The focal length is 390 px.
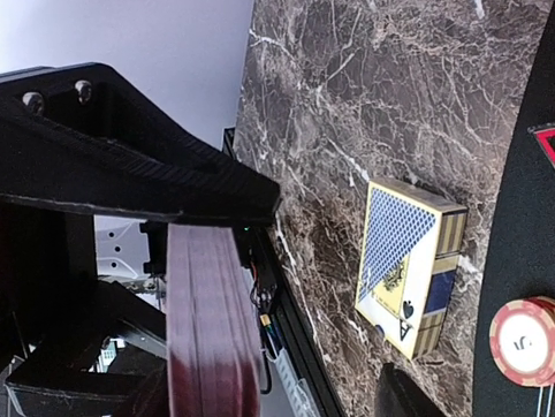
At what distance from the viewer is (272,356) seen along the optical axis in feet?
1.640

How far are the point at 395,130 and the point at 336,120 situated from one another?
2.98 inches

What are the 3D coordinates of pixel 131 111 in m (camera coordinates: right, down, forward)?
(-0.043, -0.028, 0.108)

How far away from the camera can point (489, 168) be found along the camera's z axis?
169mm

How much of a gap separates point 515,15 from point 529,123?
0.050 metres

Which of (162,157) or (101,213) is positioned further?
(162,157)

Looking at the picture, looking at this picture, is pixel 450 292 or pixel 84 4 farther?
pixel 84 4

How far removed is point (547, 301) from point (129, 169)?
0.162 metres

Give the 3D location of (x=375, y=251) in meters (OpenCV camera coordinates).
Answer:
(0.060, 0.026, 0.234)

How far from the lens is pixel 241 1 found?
1.638ft

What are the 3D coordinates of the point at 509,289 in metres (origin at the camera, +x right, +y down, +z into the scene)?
(0.107, 0.039, 0.159)

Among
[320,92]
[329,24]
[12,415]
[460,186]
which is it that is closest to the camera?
[460,186]

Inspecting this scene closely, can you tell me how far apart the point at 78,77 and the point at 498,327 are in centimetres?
18.9

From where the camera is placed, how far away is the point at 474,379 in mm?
179

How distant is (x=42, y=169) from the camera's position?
71 millimetres

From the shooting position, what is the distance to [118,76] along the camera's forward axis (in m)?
0.113

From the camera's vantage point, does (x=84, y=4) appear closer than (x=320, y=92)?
No

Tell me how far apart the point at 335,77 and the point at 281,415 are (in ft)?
1.409

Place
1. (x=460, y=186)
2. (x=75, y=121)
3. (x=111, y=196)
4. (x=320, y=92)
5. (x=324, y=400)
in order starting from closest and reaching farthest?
(x=111, y=196), (x=75, y=121), (x=460, y=186), (x=320, y=92), (x=324, y=400)

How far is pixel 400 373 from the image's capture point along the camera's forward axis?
8.5 centimetres

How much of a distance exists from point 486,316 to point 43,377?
0.628ft

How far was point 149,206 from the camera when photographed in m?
0.079

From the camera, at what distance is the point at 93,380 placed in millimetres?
108
